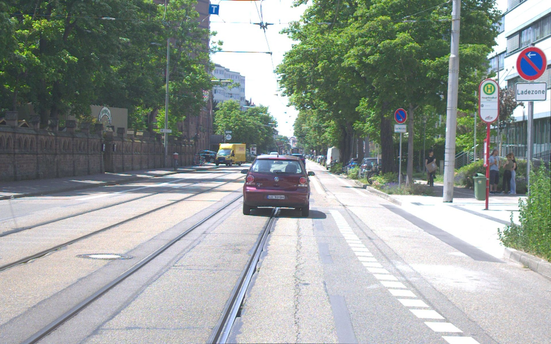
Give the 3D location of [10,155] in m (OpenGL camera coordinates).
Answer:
(-10.31, 0.50, -38.57)

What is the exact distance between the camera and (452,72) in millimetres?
38304

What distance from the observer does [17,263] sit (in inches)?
507

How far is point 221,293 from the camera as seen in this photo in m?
10.5

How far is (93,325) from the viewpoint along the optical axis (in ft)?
27.7

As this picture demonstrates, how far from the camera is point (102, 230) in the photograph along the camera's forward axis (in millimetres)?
18139

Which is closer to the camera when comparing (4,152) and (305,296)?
(305,296)

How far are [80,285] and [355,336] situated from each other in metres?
3.84

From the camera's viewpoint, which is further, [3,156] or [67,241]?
[3,156]

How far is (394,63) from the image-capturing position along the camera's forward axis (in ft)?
126

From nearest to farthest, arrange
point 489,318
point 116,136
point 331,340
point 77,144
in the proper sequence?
1. point 331,340
2. point 489,318
3. point 77,144
4. point 116,136

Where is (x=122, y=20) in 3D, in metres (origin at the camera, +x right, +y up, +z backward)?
(-8.69, 8.44, -56.35)

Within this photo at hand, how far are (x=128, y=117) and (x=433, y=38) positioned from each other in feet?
124

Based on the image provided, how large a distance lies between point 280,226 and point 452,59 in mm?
19669

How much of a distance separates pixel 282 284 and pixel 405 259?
3.78 m

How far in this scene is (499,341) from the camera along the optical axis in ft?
27.3

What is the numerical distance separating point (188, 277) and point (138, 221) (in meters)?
9.21

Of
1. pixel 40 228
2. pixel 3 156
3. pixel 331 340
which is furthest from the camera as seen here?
pixel 3 156

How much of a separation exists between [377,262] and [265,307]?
475cm

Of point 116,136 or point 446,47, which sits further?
point 116,136

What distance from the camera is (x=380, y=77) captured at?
4226 centimetres

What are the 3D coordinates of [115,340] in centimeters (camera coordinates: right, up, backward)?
(-125, -136, -779)

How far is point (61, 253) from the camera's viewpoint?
14130 millimetres
